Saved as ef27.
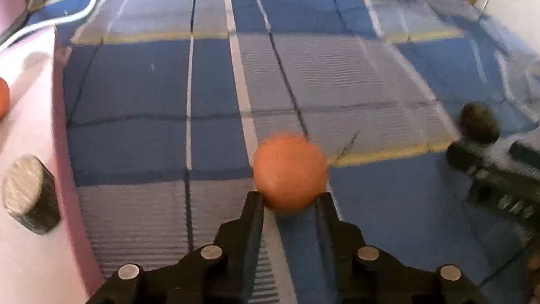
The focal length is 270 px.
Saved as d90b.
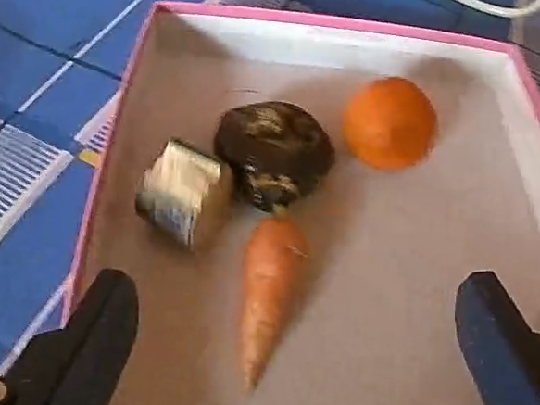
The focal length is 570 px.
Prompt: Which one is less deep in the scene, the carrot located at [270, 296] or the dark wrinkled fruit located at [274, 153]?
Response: The carrot.

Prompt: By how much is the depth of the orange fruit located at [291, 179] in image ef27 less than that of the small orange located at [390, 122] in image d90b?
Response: 4.2 inches.

